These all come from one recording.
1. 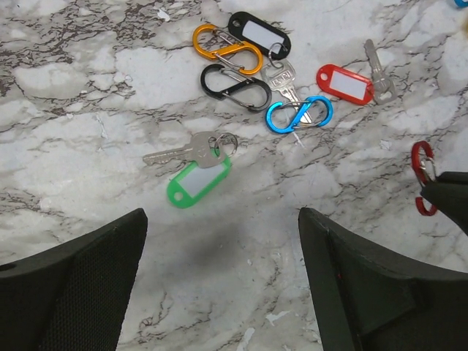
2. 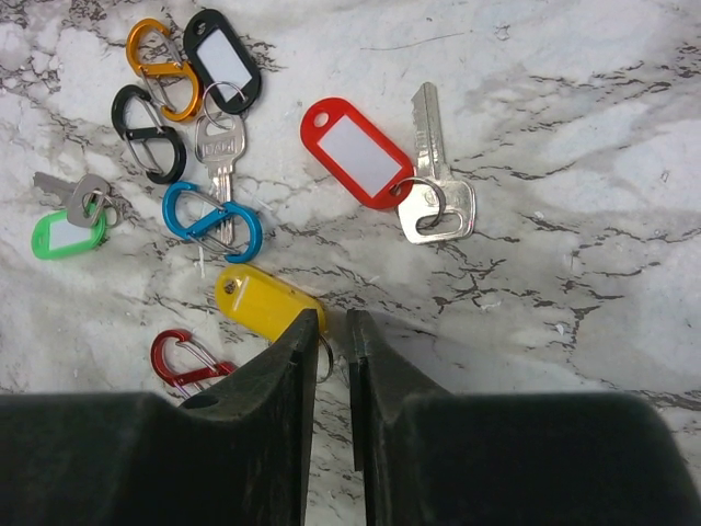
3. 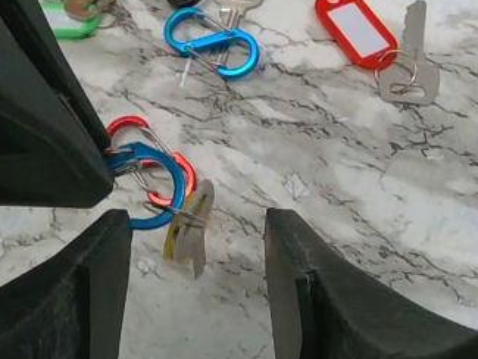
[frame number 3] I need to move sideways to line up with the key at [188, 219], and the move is 0.6 centimeters left.
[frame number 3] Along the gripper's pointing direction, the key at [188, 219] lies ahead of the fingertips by 4.7 centimeters.
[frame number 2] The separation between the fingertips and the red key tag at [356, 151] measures 5.8 centimeters.
